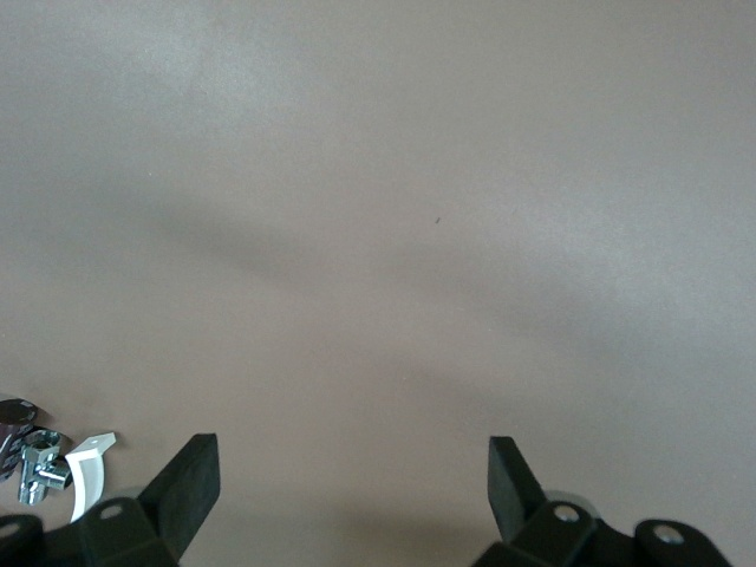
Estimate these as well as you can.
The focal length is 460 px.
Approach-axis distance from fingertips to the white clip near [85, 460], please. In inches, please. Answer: 7.0 in.
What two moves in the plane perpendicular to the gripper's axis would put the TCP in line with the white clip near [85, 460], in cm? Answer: Left 21.7 cm, then down 8.5 cm.
